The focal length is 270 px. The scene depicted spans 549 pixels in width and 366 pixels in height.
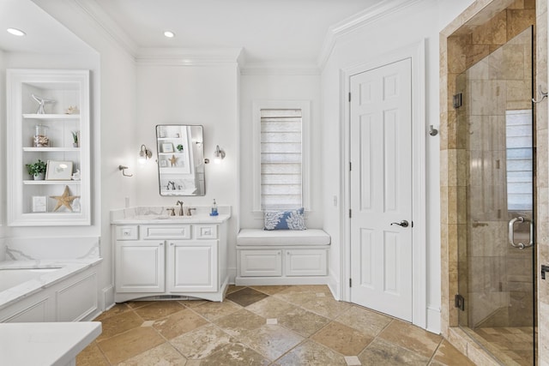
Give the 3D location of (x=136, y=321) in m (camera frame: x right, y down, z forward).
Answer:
(-1.32, 1.32, 2.56)

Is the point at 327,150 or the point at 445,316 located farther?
the point at 327,150

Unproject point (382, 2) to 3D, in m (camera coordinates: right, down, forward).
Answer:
(1.00, -1.68, 2.48)

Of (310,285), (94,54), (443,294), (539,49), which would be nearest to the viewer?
(539,49)

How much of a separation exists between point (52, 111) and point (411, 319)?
13.9 ft

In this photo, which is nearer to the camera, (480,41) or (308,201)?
(480,41)

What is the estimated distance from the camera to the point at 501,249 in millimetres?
1988

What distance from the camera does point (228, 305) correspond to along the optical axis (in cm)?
287

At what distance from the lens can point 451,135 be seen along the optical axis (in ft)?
7.24

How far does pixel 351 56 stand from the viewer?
286cm

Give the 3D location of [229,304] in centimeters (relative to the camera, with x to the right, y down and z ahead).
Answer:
(-49, 132, 289)

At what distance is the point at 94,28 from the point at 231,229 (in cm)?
262

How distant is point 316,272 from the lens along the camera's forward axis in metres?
3.44

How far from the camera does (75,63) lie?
2.75m

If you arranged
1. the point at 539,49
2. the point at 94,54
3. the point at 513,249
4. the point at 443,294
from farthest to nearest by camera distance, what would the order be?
the point at 94,54
the point at 443,294
the point at 513,249
the point at 539,49

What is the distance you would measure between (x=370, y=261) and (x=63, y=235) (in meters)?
3.12

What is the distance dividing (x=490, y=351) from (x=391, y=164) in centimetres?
160

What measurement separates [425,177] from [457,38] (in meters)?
1.17

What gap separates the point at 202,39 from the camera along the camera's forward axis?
324 centimetres

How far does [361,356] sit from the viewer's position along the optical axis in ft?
6.57

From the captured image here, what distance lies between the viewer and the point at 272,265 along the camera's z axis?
344 cm

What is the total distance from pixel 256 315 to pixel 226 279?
82cm

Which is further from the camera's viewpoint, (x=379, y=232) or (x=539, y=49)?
(x=379, y=232)
